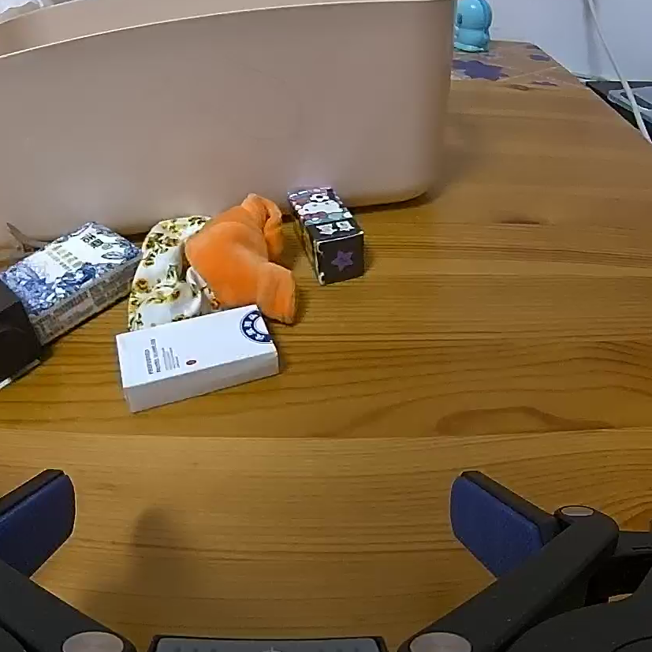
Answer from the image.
Operator: right or left: where does the blue-and-white packet @ column 74, row 272 have to go to get to the white box @ column 196, row 359?
Robot: Right
Operator: Hey, how would you shift the small patterned box @ column 328, row 234 so it ends up where the beige plastic bin @ column 196, row 102 is? Use the camera's left/right, up/down and forward/back.
Robot: Left 5.9 centimetres, up 6.3 centimetres, back 0.1 centimetres
Operator: In this wrist-camera shot, is the blue-and-white packet @ column 74, row 272 to the right or the left of the orange cloth @ column 251, row 256?
Robot: Left
Operator: Keeping the camera still, which direction would the flowered scrunchie @ column 165, row 268 have to move to be centred left-to-right in the image? Answer left or right.
Robot: Right
Operator: Direction in the image for moving the white box @ column 196, row 359 to the orange cloth @ column 251, row 256? Answer up or down.
Robot: Up
Operator: Compared to the beige plastic bin @ column 196, row 102, which way vertically is the flowered scrunchie @ column 165, row 268 in the image, down or up?
Robot: Down
